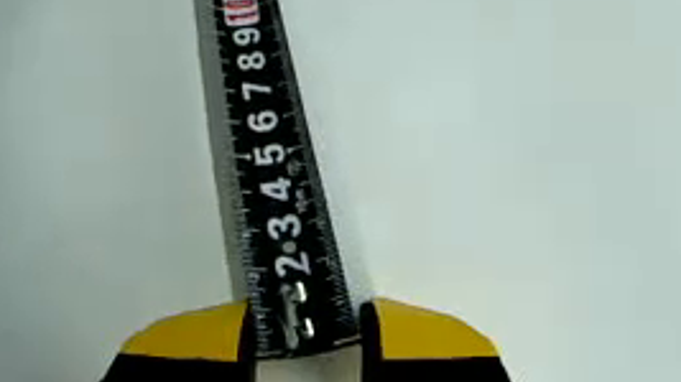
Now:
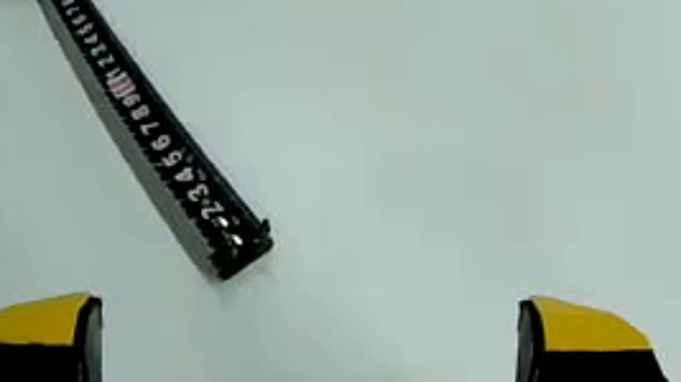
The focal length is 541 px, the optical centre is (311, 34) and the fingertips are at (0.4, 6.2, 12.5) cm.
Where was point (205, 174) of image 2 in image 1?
[306, 201]
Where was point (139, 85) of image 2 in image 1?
[265, 17]
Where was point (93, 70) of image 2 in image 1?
out of view
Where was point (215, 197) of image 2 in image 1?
[306, 245]
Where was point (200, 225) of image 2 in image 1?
[265, 275]
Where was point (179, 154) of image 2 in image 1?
[282, 152]
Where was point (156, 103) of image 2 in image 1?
[279, 55]
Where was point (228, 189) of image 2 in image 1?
[328, 241]
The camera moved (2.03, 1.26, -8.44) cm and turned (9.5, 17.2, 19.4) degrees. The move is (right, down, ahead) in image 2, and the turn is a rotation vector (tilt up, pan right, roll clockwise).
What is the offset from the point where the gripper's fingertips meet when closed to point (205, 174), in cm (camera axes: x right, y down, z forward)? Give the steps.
Match in image 1: (306, 201)
Lens distortion: small
With the camera's turn undone = (306, 201) rotated by (-9.5, -17.2, -19.4) degrees = (215, 332)
Shift in y = 332 − 174 = 158 px
Pixels from centre = 332 − 34 = 298 px
Depth = (focal length × move down − pixels from centre × move ahead) / shift = (541 × 1.26 − 298 × (-8.44)) / 158 = (681.66 − (-2515.12)) / 158 = 3196.78 / 158 = 20.2 cm
Right of the camera ≈ -4.1 cm
Down from the camera ≈ 5.4 cm
From the fingertips = (right, down, depth) − fingertips = (-4.1, 5.4, 20.2) − (0.4, 6.2, 12.5) = (-4.5, -0.8, 7.7) cm
Would closing now pinch that exact spot? no
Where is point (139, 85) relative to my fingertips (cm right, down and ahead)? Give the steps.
Match in image 1: (265, 17)
Lens distortion: small
With the camera's turn undone = (265, 17) rotated by (-9.5, -17.2, -19.4) degrees = (106, 155)
Shift in y = 155 − 85 = 70 px
Pixels from centre = 155 − 34 = 121 px
Depth = (focal length × move down − pixels from centre × move ahead) / shift = (541 × 1.26 − 121 × (-8.44)) / 70 = (681.66 − (-1021.24)) / 70 = 1702.9 / 70 = 24.3 cm
Right of the camera ≈ -8.0 cm
Down from the camera ≈ 2.4 cm
From the fingertips = (right, down, depth) − fingertips = (-8.0, 2.4, 24.3) − (0.4, 6.2, 12.5) = (-8.4, -3.8, 11.8) cm
Would closing now pinch that exact spot? no
